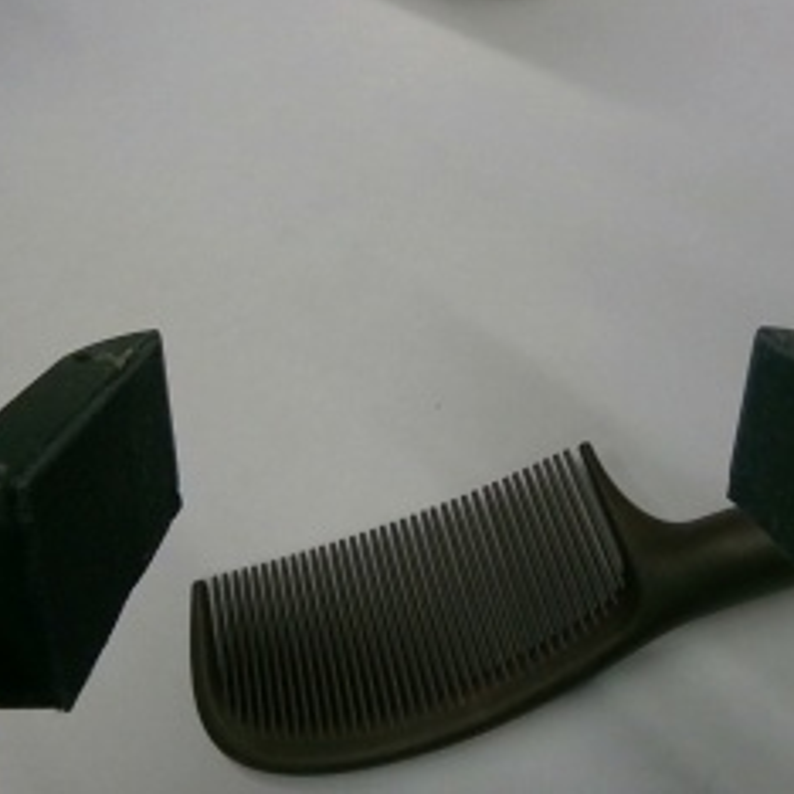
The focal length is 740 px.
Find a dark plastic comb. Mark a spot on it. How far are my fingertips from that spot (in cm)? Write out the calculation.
Where the fingertips would meet: at (461, 429), depth ≈ 11.2 cm
Dark plastic comb: at (381, 643), depth ≈ 16.6 cm
Forward = object depth - fingertip depth = 16.6 - 11.2 = 5.4 cm
Right of the fingertips ≈ -1.4 cm
Down from the fingertips ≈ 5.1 cm
Straight-line distance = √(forward² + right² + down²) = √(5.4² + (-1.4)² + 5.1²) = 7.6 cm
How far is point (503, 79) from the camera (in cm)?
24.6
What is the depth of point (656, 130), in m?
0.22
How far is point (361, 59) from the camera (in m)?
0.27
